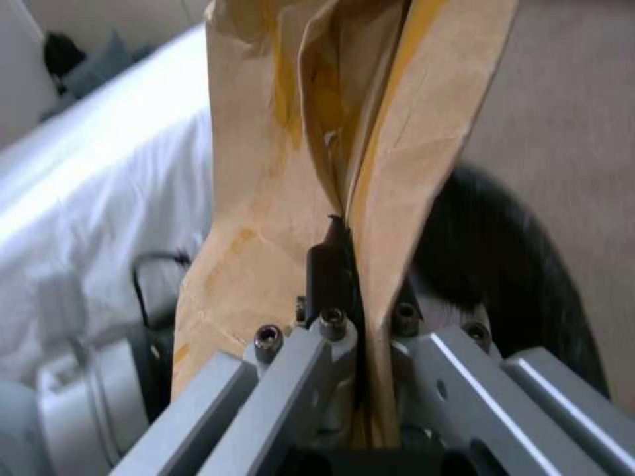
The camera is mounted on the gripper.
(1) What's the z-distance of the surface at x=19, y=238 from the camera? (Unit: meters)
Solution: 0.492 m
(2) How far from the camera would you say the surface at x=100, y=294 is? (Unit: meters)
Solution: 0.509 m
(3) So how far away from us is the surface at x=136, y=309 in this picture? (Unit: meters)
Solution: 0.504 m
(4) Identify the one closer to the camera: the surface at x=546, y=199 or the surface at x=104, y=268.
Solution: the surface at x=104, y=268
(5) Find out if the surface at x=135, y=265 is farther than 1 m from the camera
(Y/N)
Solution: N
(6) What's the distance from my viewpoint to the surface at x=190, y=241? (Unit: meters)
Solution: 0.494 m
